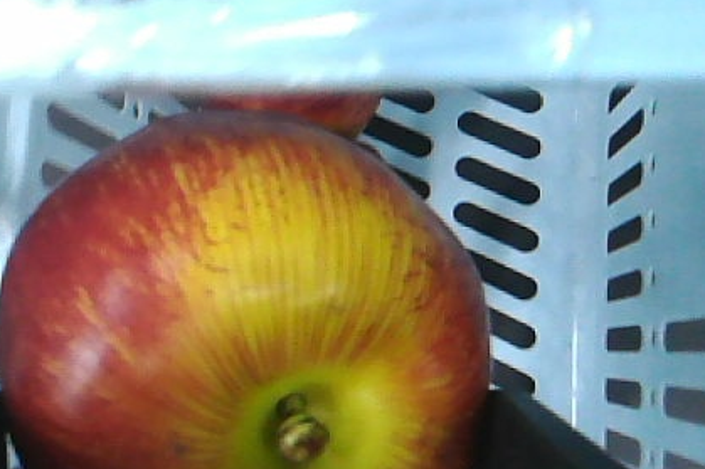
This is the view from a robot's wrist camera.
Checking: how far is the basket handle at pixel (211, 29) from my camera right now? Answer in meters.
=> approximately 0.11 metres
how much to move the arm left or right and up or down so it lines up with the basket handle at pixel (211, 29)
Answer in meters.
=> 0.00 metres left; 0.06 metres up
